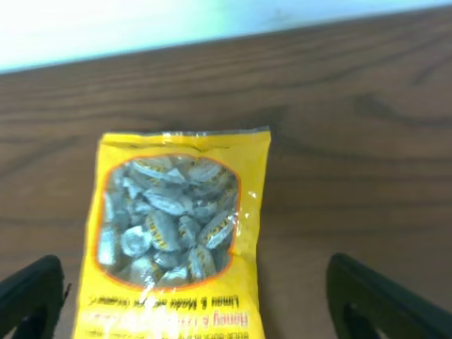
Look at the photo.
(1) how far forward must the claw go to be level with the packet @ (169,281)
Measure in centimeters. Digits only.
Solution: 4.8
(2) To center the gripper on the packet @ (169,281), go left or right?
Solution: left
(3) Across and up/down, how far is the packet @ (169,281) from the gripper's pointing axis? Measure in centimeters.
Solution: left: 1.1, then down: 4.8
